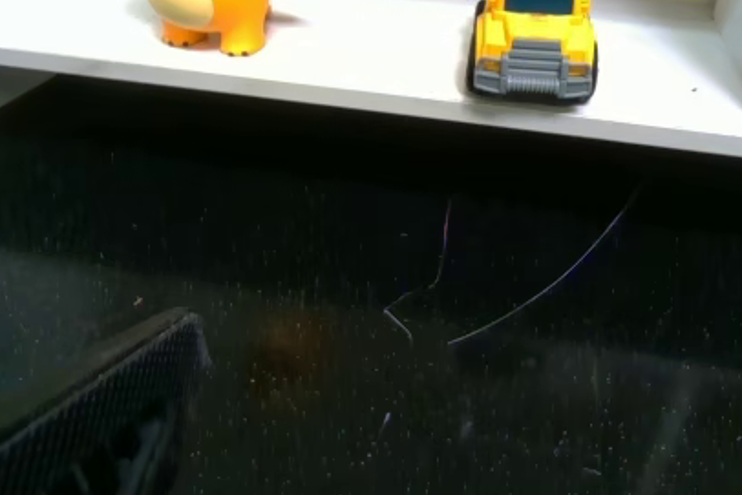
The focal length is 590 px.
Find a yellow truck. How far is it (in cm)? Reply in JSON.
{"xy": [532, 59], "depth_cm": 26.9}
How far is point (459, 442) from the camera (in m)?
0.248
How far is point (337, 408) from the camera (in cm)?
26.0
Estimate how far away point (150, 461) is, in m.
0.085
